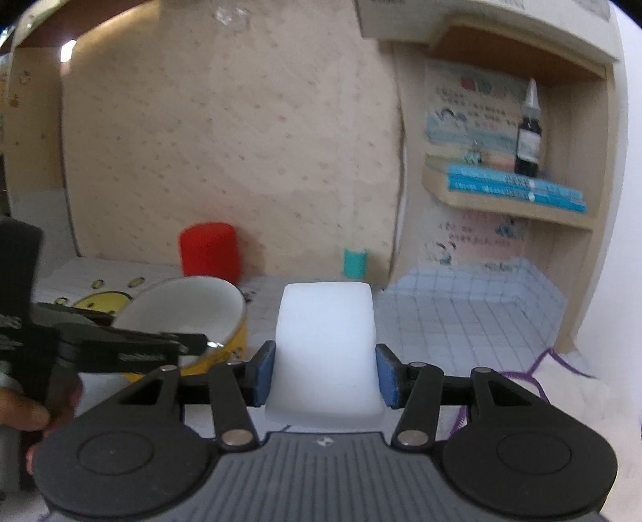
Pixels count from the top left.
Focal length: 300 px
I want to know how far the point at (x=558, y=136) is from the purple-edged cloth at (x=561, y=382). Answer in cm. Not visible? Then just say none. Around 26.5 cm
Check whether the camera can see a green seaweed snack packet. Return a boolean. False
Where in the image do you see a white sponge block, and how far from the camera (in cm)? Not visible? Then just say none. (x=325, y=345), 13.6 cm
